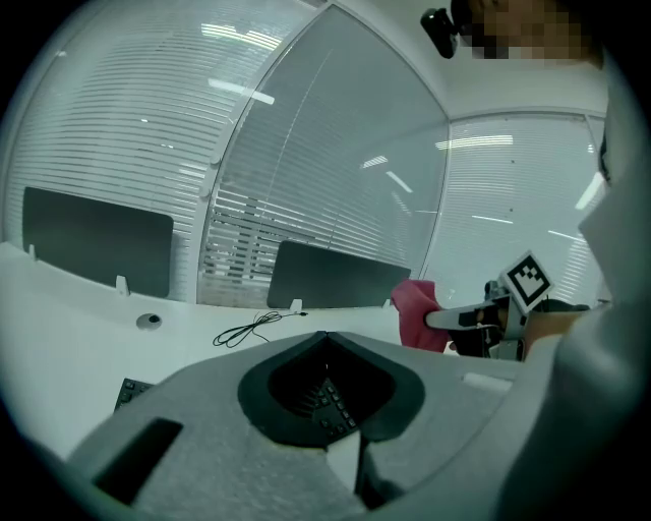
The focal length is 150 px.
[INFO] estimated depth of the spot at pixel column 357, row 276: 65.3 centimetres.
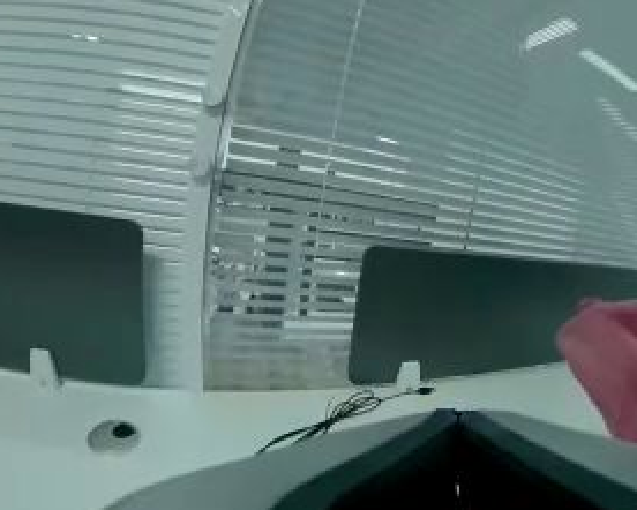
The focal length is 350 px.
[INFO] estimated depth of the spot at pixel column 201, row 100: 50.6 centimetres.
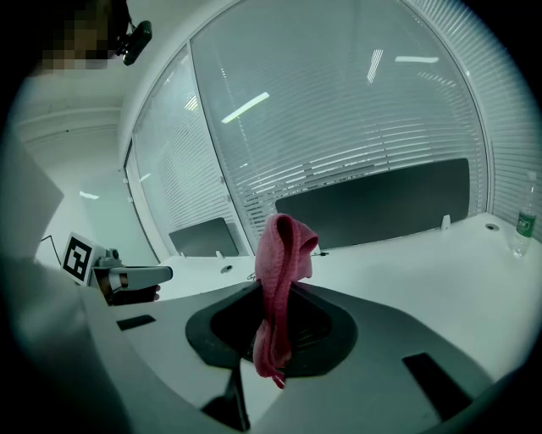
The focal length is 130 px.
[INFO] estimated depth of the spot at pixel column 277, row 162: 48.4 centimetres.
